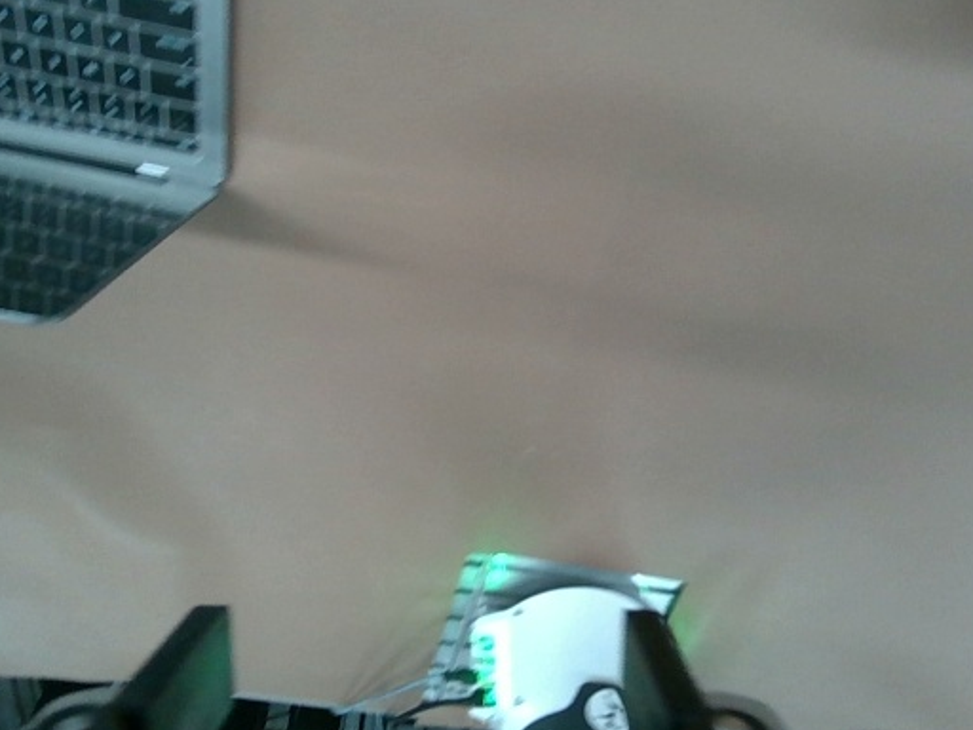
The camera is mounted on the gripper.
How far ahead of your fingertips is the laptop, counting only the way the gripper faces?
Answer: 25 centimeters or so.
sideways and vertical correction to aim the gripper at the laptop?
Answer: 22 centimeters to the left and 20 centimeters up to line up with the laptop.
